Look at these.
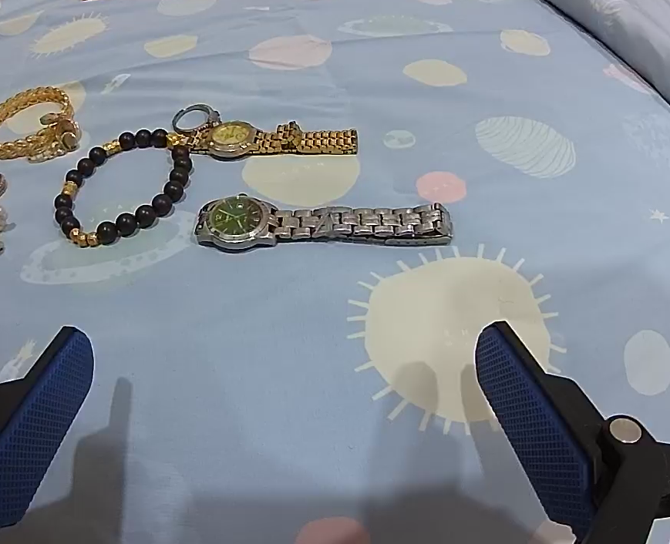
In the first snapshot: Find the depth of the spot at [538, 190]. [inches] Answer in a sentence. The spot at [538, 190] has a depth from the camera of 7.3 inches.
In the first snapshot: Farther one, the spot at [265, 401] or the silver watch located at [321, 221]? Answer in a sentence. From the camera's viewpoint, the farther of the spot at [265, 401] and the silver watch located at [321, 221] is the silver watch located at [321, 221].
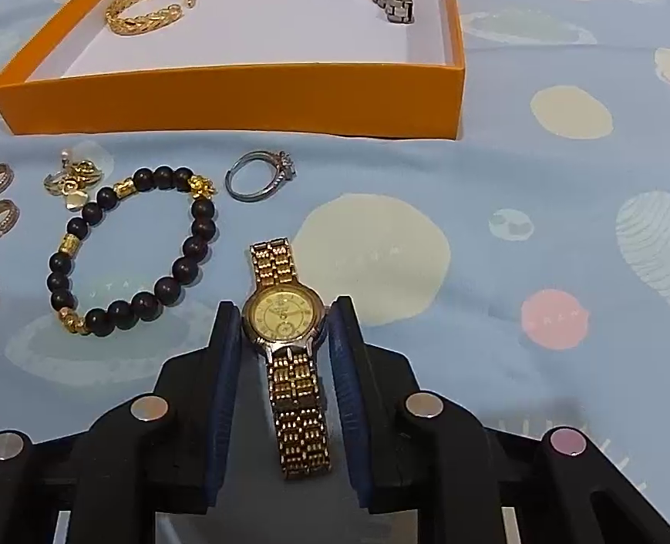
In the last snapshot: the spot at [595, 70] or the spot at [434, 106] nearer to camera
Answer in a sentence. Looking at the spot at [595, 70] and the spot at [434, 106], the camera sits closer to the spot at [434, 106].
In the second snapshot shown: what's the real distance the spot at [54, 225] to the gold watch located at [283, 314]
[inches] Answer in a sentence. Taking depth into account, the spot at [54, 225] and the gold watch located at [283, 314] are 4.0 inches apart.
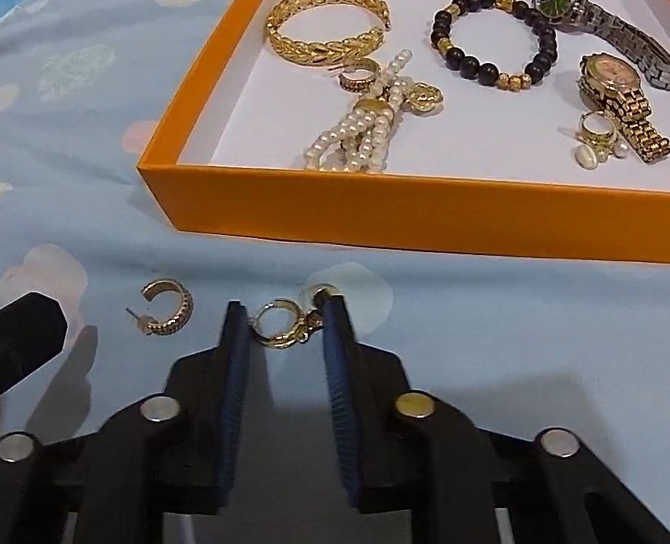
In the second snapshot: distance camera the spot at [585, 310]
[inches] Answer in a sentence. Along the camera's viewing axis, the spot at [585, 310] is 4.9 inches out.
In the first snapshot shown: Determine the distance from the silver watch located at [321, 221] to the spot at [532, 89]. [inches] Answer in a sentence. In the real scene, the silver watch located at [321, 221] and the spot at [532, 89] are separated by 6.1 inches, point to point.
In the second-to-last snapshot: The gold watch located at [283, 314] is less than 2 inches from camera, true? no
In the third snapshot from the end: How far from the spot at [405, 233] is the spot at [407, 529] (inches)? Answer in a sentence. The spot at [407, 529] and the spot at [405, 233] sit about 3.9 inches from each other.
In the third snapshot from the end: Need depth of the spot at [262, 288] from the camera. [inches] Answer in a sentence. The spot at [262, 288] lies at roughly 6.2 inches from the camera.
